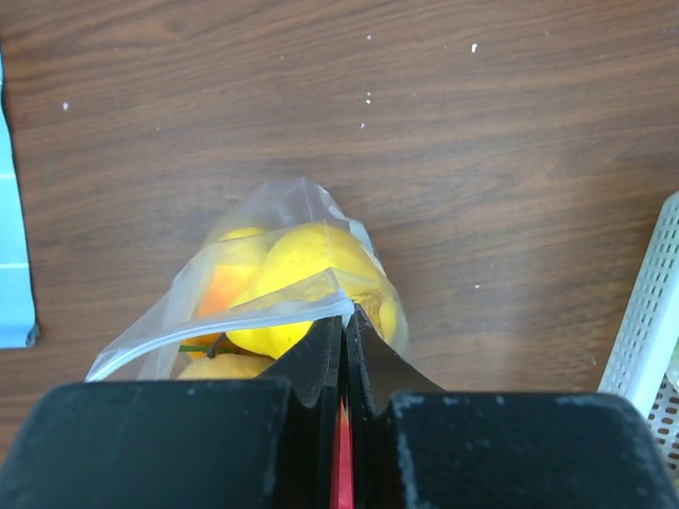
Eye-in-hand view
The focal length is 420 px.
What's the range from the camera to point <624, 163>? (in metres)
0.335 metres
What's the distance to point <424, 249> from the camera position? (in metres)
0.357 metres
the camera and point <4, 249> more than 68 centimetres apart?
No
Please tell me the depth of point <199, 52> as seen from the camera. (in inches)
13.9 inches
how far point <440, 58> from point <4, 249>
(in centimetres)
42.9 centimetres
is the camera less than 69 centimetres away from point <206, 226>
Yes
